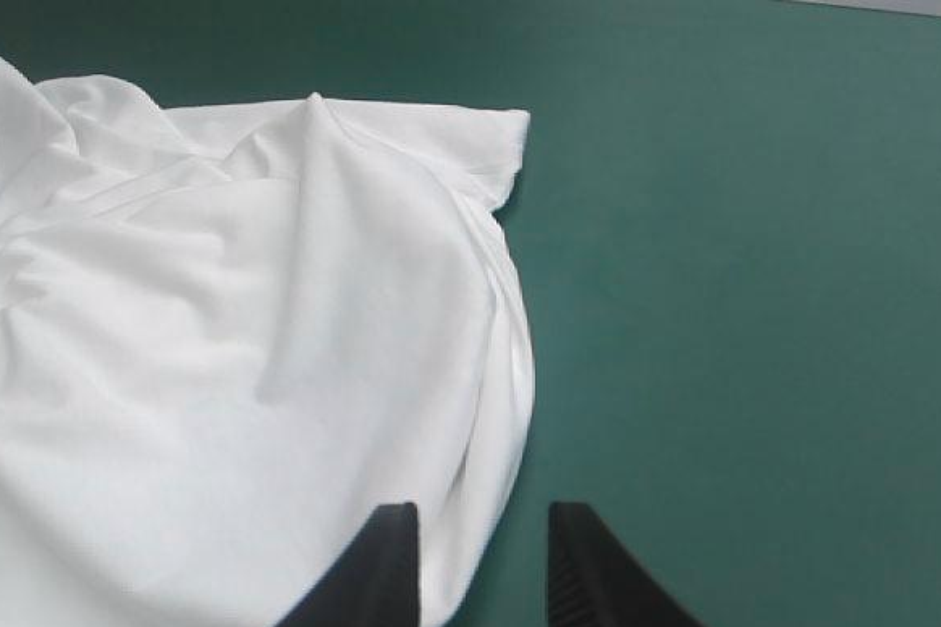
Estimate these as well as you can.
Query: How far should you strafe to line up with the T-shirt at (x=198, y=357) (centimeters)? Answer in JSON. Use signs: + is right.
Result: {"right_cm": -12.0}
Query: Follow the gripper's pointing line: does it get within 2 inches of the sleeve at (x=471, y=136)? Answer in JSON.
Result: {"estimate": true}
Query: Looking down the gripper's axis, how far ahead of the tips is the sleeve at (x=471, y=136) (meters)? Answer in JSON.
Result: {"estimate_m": 0.346}
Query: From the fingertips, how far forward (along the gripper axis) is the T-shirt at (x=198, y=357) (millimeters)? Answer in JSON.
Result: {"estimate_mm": 224}
